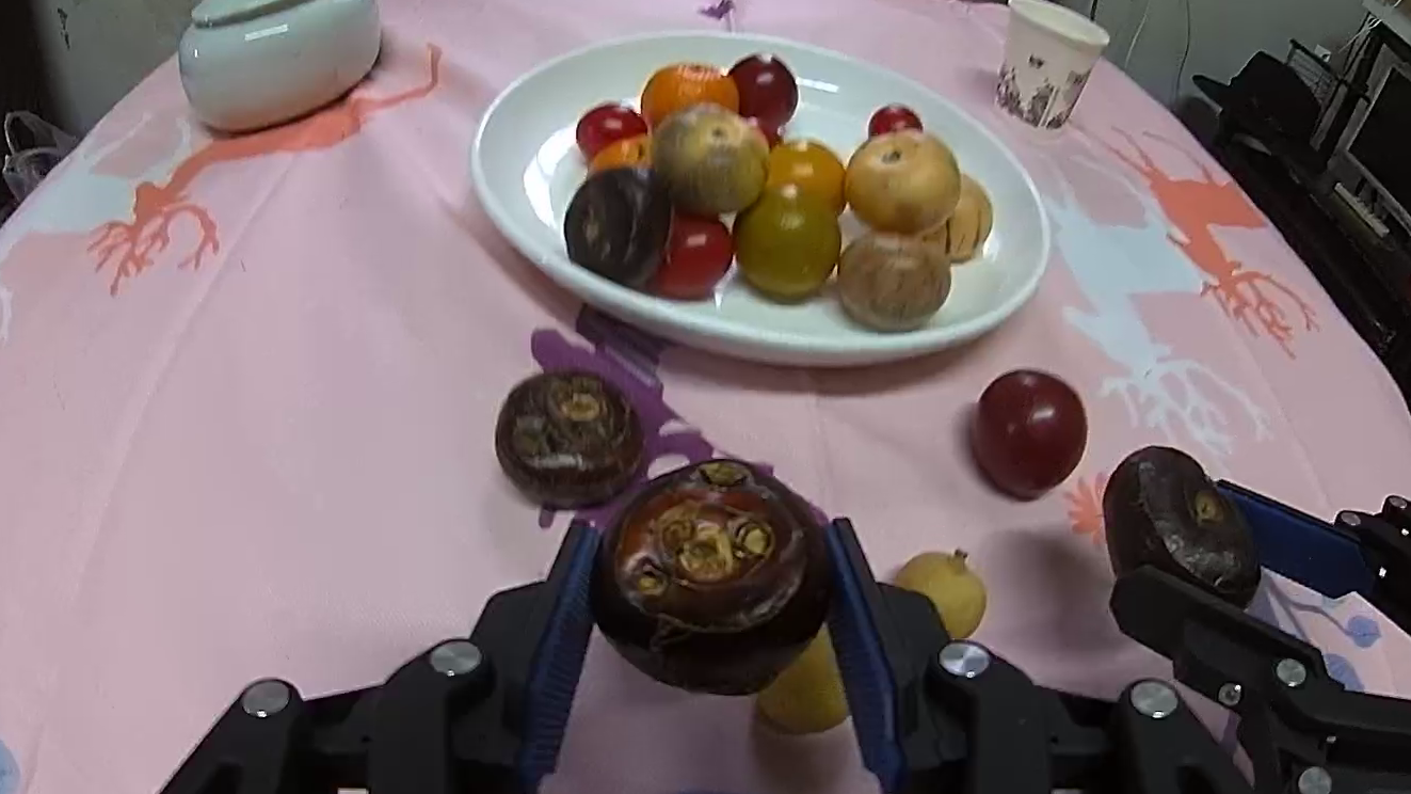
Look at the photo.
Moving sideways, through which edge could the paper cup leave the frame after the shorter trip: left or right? right
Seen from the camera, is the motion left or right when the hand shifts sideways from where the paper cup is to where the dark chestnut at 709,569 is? left
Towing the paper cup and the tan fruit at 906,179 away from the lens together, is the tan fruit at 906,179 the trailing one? yes
